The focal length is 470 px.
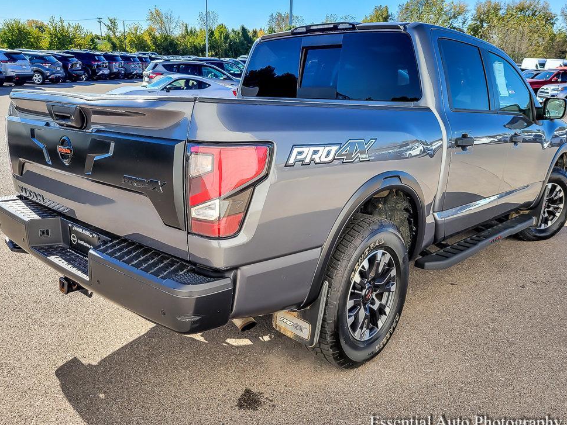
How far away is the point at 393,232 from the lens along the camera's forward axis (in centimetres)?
278

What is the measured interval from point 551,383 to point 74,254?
2.85 metres

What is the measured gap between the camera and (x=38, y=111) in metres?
2.75

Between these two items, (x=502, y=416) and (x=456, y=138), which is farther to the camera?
(x=456, y=138)

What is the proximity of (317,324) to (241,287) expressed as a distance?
0.61 meters

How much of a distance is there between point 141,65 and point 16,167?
34225 millimetres

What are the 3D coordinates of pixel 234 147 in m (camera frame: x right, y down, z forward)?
(-0.21, -0.27, 1.95)

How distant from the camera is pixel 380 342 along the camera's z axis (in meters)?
2.90

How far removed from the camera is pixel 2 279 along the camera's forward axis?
12.3 ft

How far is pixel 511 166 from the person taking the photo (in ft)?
13.3

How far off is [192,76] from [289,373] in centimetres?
1333

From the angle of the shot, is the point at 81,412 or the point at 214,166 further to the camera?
the point at 81,412

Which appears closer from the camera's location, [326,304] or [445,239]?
[326,304]

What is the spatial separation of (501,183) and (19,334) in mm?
3852

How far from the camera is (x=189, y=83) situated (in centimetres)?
1461

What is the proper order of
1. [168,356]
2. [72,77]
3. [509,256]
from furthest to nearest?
[72,77], [509,256], [168,356]

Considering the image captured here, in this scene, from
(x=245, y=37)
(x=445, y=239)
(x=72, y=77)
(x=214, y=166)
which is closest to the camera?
(x=214, y=166)

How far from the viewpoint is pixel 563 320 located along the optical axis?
11.4ft

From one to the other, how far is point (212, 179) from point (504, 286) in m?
3.13

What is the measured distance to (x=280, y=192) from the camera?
2093 millimetres

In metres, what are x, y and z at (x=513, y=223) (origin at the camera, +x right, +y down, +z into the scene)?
(2.15, 0.10, 4.37)

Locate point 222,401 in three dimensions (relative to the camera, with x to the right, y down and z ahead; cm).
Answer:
(-33, 101, 249)

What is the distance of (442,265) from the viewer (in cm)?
330
